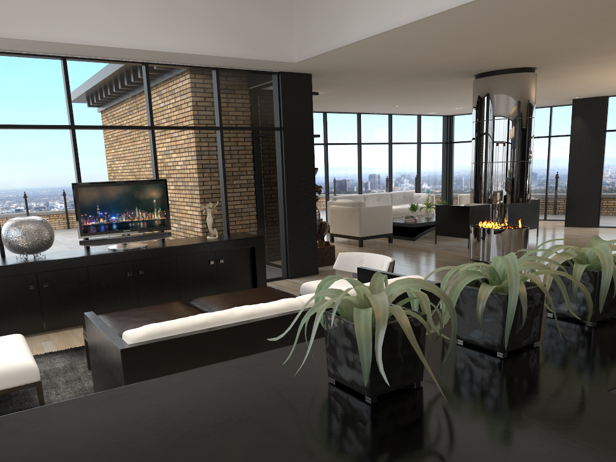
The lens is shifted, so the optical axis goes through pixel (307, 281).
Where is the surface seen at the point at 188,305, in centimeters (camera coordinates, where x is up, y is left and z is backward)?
(-19, 97, -431)

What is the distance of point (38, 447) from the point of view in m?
0.88

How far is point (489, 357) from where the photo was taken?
1.21 m

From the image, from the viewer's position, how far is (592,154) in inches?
446

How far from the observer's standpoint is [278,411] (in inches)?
38.7

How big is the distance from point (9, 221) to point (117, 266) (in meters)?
1.06

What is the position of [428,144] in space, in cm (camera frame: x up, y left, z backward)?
(362, -315, -1395)

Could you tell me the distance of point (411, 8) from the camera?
4687 mm

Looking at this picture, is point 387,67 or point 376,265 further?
point 387,67

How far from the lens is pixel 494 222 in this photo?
7901 mm

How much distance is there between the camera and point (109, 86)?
584 cm

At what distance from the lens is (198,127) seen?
6.41m

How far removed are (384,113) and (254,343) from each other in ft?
37.1

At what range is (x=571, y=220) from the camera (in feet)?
38.7

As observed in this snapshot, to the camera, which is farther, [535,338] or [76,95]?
[76,95]

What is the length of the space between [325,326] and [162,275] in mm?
4964

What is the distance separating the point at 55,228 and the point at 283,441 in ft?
18.5

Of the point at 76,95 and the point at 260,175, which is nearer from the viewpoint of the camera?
the point at 76,95

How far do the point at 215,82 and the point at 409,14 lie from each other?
269cm

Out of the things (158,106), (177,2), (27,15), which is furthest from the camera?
(158,106)

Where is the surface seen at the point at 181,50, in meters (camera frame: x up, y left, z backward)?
(2.43, 1.32, -5.57)

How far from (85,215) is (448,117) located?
11147mm

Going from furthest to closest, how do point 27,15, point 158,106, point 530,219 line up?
point 530,219 > point 158,106 > point 27,15
